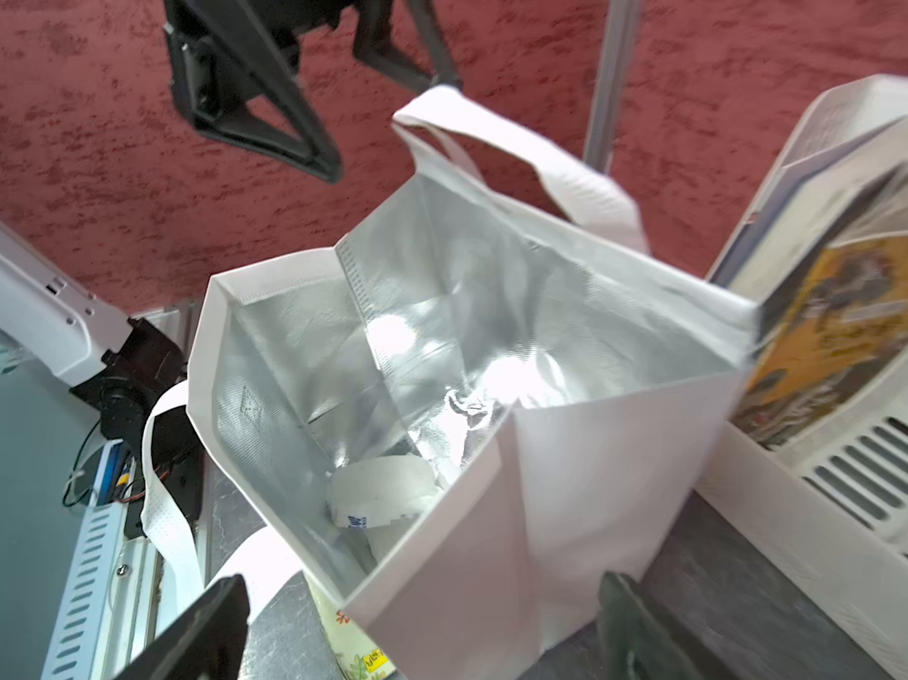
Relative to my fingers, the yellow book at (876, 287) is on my right.
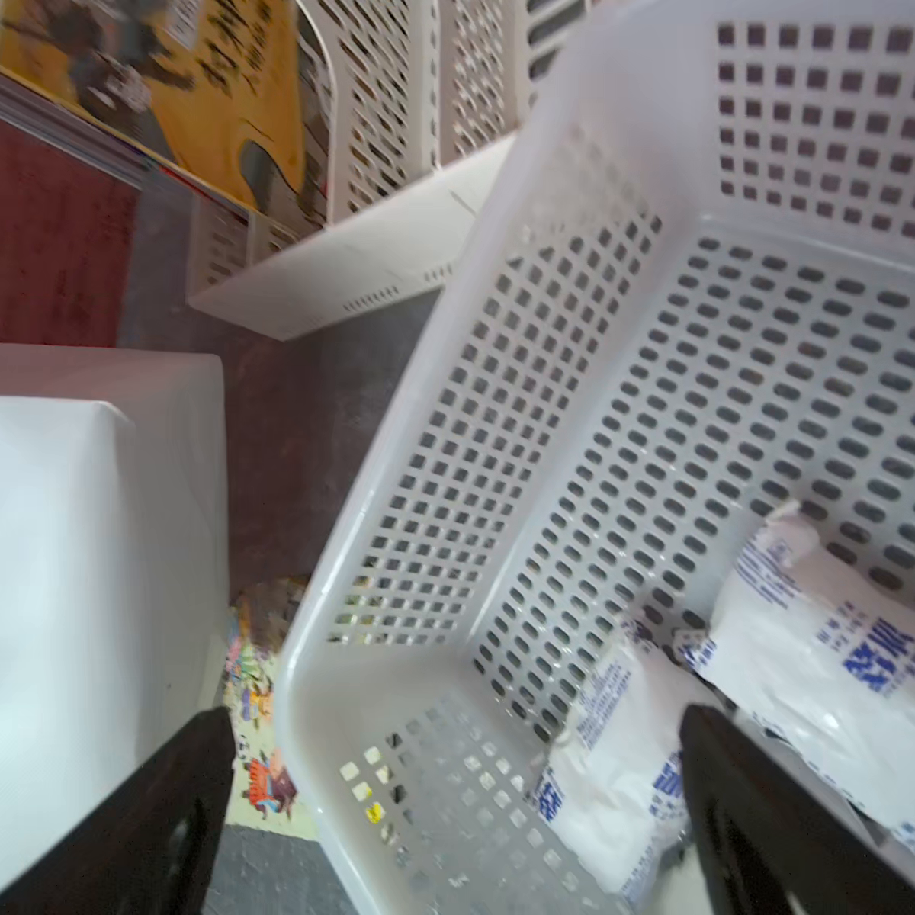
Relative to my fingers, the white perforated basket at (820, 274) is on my right.
